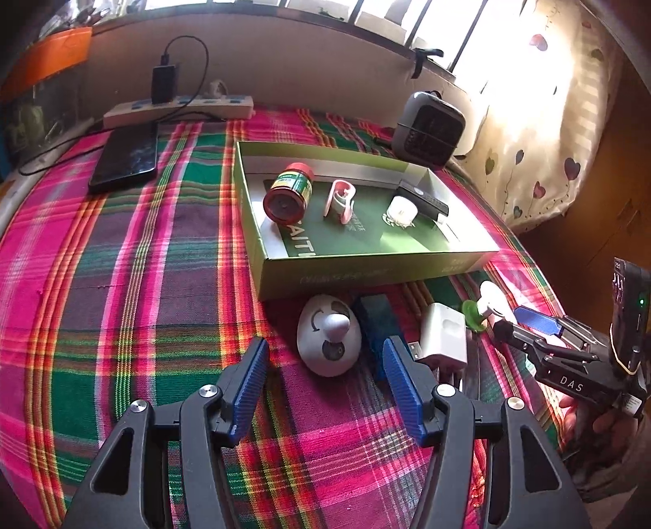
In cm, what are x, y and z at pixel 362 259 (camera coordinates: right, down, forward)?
(2.1, -1.0, 13.8)

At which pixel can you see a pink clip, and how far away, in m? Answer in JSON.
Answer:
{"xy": [340, 196], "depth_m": 0.207}

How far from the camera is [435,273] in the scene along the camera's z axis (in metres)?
0.194

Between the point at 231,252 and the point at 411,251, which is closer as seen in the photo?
the point at 231,252

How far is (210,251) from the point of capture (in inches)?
6.02

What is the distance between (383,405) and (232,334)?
9.1cm

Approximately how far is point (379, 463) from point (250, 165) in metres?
0.247

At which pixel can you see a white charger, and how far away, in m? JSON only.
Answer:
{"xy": [444, 336], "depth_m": 0.142}

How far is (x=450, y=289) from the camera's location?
0.667 ft

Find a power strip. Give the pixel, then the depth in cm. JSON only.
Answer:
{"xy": [179, 110], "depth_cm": 26.3}

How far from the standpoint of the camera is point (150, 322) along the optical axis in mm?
112

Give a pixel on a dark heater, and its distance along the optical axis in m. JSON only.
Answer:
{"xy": [427, 130], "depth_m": 0.338}

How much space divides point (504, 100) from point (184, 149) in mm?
715

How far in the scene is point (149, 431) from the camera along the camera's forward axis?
5.2cm

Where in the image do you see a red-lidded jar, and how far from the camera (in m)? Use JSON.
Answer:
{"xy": [289, 193], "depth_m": 0.163}

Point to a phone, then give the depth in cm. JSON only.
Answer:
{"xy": [126, 159], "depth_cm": 17.4}

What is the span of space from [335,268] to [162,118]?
354 mm

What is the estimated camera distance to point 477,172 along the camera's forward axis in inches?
21.69

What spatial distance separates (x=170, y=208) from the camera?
164 millimetres

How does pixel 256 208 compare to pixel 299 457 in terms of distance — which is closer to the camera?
pixel 299 457

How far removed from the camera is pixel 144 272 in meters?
0.128

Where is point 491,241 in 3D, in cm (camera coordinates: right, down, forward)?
(17.7, -3.8, 22.1)
